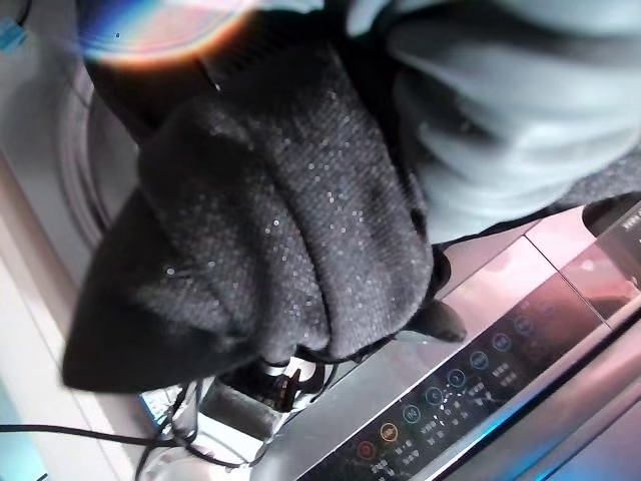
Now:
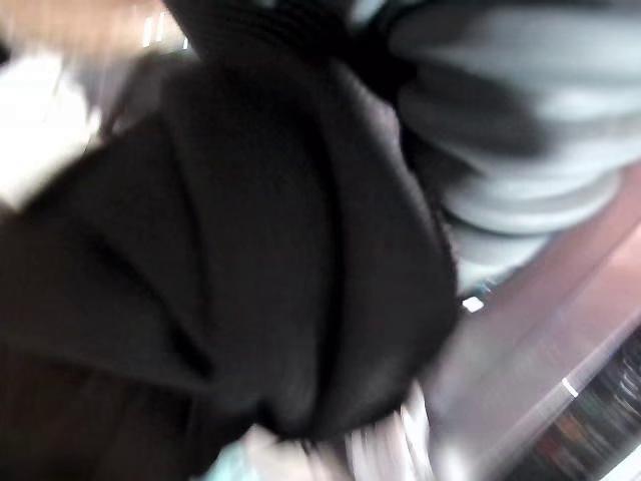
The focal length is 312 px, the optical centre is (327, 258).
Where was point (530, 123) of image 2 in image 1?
moved
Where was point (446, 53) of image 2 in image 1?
on the gripper
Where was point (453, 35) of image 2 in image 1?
on the gripper
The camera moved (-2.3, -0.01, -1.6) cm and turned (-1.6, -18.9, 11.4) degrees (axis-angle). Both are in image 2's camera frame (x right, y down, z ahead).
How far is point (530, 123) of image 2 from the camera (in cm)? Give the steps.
Match in image 1: it moved, so can't triangulate
Estimated depth ≈ 6.4 cm
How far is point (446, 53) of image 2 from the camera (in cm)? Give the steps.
Match in image 1: it moves with the camera, so can't triangulate
Estimated depth ≈ 5.4 cm
